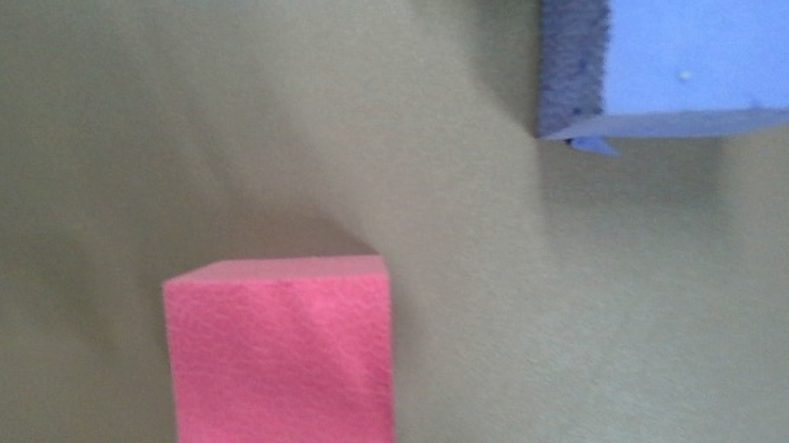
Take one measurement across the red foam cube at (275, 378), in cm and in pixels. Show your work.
Physical span ~ 5.8 cm
Edge pixels: (173, 383), (391, 374)
Span in the image = sqrt((391 - 173)**2 + (383 - 374)**2) = 218 px
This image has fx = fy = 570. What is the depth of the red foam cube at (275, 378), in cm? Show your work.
Distance from the camera = focal length * physical span / span in the image = 570 * 5.8 / 218 = 15.2 cm
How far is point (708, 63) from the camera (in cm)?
13.1
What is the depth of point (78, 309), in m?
0.211
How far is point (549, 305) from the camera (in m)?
0.198
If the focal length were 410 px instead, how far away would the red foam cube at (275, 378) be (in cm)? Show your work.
Distance from the camera = focal length * physical span / span in the image = 410 * 5.8 / 218 = 10.9 cm
